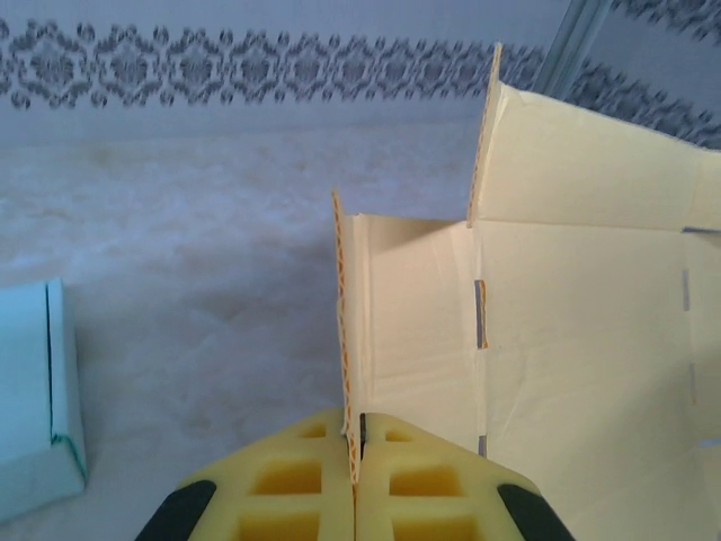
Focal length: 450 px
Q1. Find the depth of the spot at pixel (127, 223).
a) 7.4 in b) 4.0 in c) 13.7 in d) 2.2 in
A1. c

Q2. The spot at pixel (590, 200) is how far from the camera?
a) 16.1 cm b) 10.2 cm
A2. a

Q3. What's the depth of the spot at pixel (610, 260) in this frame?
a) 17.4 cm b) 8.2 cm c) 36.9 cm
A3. a

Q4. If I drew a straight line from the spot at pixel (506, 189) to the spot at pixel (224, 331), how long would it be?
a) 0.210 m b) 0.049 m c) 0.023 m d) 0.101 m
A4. a

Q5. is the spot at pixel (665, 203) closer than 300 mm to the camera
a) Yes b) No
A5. a

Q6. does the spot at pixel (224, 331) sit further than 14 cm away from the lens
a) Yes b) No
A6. a

